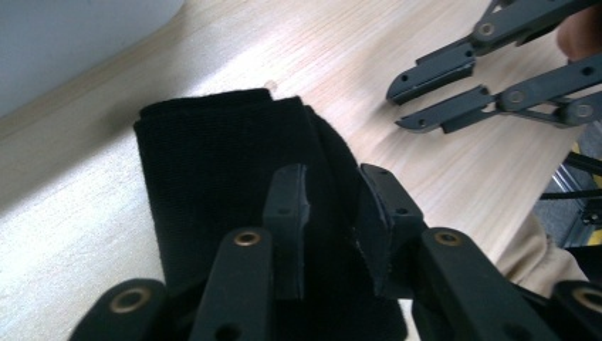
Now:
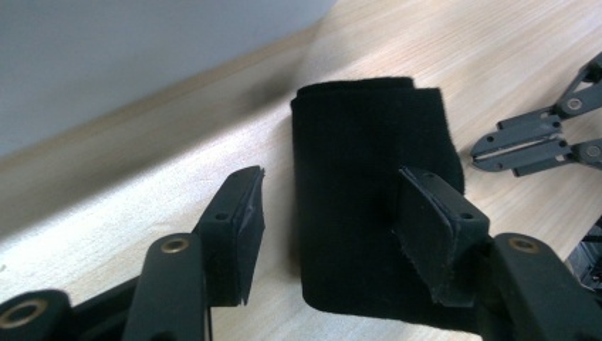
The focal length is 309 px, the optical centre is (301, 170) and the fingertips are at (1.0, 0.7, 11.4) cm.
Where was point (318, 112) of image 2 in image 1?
[162, 139]
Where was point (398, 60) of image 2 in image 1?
[288, 49]
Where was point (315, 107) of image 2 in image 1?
[157, 133]
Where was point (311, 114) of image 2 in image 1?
[154, 141]
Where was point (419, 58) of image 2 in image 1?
[315, 43]
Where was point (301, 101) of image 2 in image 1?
[141, 127]
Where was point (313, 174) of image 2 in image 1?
[164, 214]
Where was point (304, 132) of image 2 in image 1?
[150, 164]
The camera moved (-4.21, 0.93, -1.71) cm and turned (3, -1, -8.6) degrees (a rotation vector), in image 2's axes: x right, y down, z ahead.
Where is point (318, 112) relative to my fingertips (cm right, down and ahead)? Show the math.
Same point in image 1: (162, 139)
Lens distortion: small
With the camera's turn undone = (162, 139) rotated by (-3, 1, 8.6) degrees = (174, 136)
Disparity in x = 174 - 318 = -144 px
Pixels from centre = 174 - 301 = -127 px
Depth = (focal length * move right - pixels from centre * move ahead) / disparity = (309 * (-4.21) - (-127) * (-1.71)) / (-144) = (-1300.89 - 217.17) / (-144) = -1518.06 / (-144) = 10.5 cm
Right of the camera = (x - centre x) * depth / focal length = (318 - 301) * 10.5 / 309 = 0.6 cm
Down from the camera = (y - centre y) * depth / focal length = (112 - 170) * 10.5 / 309 = -2.0 cm
Offset = (right, down, depth) - fingertips = (0.6, -2.0, 10.5) - (1.0, 0.7, 11.4) = (-0.4, -2.7, -0.9) cm
Between the fingers? no
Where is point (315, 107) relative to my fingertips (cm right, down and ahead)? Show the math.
Same point in image 1: (157, 133)
Lens distortion: small
With the camera's turn undone = (157, 133) rotated by (-3, 1, 8.6) degrees = (170, 129)
Disparity in x = 170 - 315 = -145 px
Pixels from centre = 170 - 301 = -131 px
Depth = (focal length * move right - pixels from centre * move ahead) / disparity = (309 * (-4.21) - (-131) * (-1.71)) / (-145) = (-1300.89 - 224.01) / (-145) = -1524.9 / (-145) = 10.5 cm
Right of the camera = (x - centre x) * depth / focal length = (315 - 301) * 10.5 / 309 = 0.5 cm
Down from the camera = (y - centre y) * depth / focal length = (107 - 170) * 10.5 / 309 = -2.1 cm
Offset = (right, down, depth) - fingertips = (0.5, -2.1, 10.5) - (1.0, 0.7, 11.4) = (-0.5, -2.8, -0.9) cm
Between the fingers? no
